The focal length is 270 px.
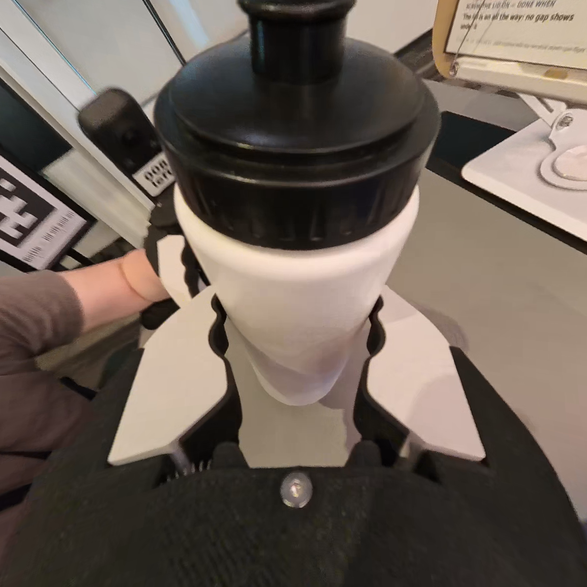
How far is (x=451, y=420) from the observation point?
2.54 inches

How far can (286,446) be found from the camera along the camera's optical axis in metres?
0.280

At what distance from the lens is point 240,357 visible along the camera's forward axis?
0.376 metres

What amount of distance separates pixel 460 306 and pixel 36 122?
5.091 ft

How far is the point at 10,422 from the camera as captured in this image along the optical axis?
332 millimetres

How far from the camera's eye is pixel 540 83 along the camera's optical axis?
0.215 m

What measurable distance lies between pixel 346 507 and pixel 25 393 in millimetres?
481

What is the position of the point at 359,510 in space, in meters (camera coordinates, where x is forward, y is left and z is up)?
(0.046, -0.012, -0.038)

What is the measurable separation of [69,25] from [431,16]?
2908 millimetres

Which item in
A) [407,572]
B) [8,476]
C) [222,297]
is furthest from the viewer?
[8,476]

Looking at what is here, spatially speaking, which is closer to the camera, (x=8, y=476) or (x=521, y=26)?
(x=521, y=26)

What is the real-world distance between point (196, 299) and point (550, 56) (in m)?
0.329

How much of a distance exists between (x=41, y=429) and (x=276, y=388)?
15.84 inches

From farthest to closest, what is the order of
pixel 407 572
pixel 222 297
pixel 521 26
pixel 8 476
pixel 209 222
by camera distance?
pixel 8 476 → pixel 521 26 → pixel 222 297 → pixel 209 222 → pixel 407 572

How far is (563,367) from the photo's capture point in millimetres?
217

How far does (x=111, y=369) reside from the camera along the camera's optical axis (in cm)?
68.2

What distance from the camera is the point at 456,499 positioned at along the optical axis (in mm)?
47

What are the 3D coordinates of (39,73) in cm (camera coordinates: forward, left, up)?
(197.3, 175.9, 152.9)

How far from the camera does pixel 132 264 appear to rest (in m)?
0.457

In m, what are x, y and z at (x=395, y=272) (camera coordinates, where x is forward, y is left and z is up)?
(0.343, -0.131, 0.027)

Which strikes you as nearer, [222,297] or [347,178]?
[347,178]

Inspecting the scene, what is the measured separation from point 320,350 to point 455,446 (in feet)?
0.177
